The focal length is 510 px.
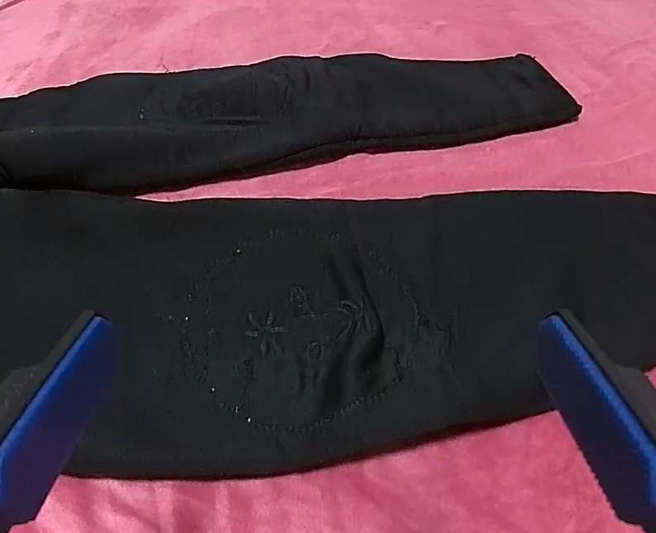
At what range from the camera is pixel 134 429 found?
23.8 centimetres

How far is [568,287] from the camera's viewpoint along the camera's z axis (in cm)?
30.2

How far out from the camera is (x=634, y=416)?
2.92 inches

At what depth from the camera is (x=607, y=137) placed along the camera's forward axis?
44.2cm

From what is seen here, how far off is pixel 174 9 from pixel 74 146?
431 millimetres

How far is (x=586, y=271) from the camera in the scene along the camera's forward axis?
31.0 cm

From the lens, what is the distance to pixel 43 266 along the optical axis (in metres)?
0.296

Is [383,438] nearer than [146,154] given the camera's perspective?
Yes

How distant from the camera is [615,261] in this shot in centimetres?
31.5

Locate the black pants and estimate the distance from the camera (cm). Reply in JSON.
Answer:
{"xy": [325, 284], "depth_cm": 30.3}

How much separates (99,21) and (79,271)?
20.58 inches

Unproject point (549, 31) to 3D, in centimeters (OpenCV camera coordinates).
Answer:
(33.7, -33.8, 64.7)

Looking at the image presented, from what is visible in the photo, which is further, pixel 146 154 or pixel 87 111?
pixel 87 111

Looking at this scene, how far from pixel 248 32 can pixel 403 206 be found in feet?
1.240

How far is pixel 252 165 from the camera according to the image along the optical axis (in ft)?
1.226

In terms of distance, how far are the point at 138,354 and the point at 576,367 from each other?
0.763 ft

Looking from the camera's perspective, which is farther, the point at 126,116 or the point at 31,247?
the point at 126,116

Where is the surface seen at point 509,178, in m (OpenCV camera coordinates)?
(0.148, -0.068, 0.390)
